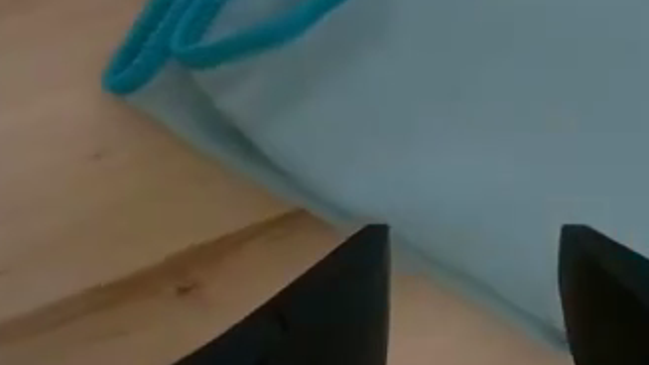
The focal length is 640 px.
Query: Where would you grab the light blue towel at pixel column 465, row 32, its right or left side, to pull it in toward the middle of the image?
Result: Left
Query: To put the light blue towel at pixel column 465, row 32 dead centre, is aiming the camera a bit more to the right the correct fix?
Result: Yes
